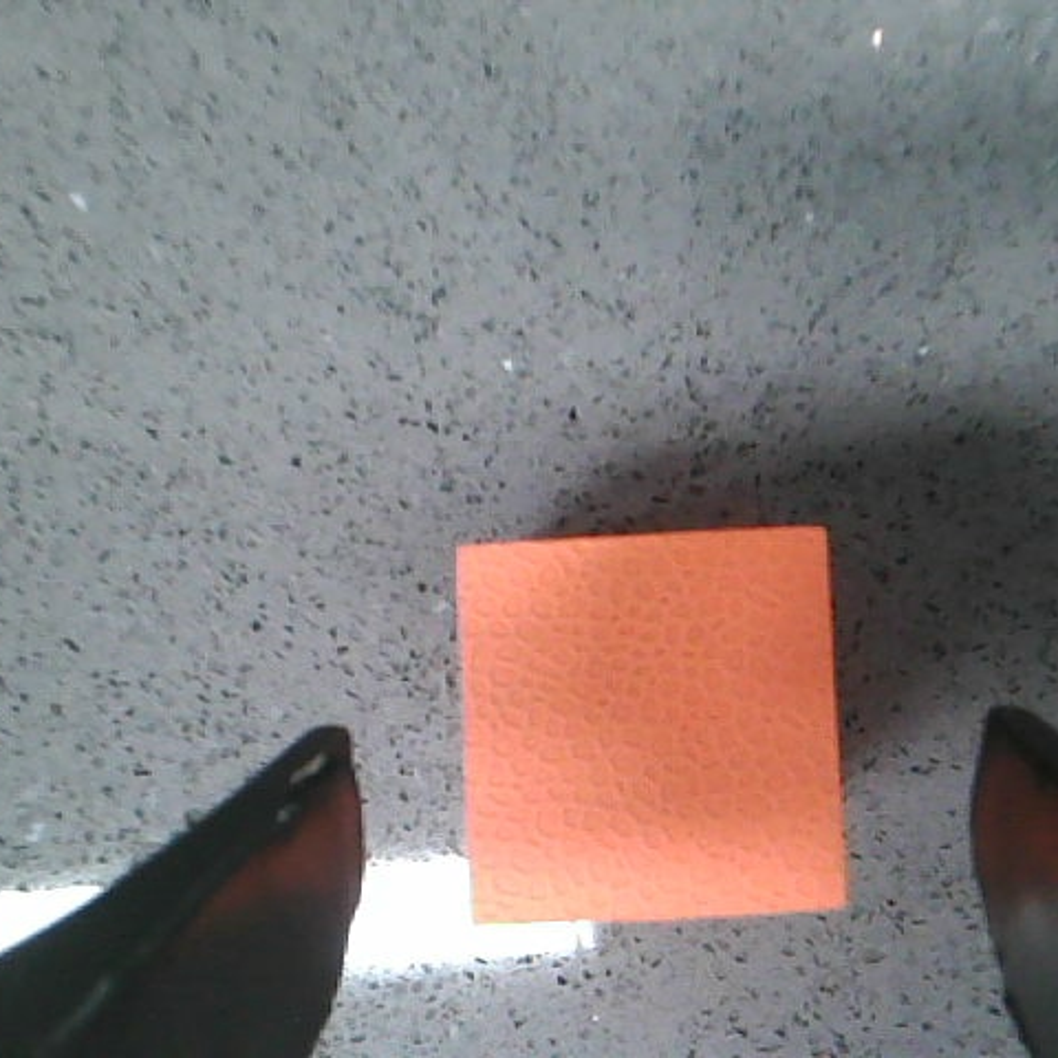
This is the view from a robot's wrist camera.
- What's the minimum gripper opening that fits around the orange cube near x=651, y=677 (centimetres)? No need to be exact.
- about 6 cm
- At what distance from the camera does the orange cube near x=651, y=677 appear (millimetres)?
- about 172 mm
